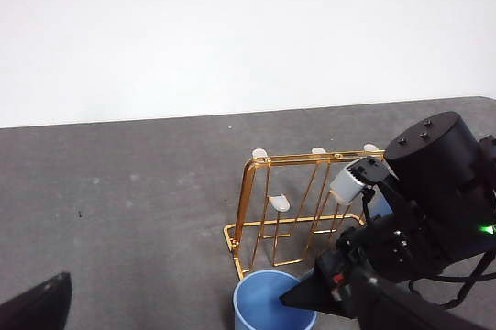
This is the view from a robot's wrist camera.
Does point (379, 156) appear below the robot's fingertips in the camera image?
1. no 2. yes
1. no
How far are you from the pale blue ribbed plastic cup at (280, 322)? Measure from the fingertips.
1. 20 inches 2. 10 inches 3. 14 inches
3. 14 inches
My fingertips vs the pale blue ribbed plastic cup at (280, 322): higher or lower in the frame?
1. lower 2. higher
2. higher
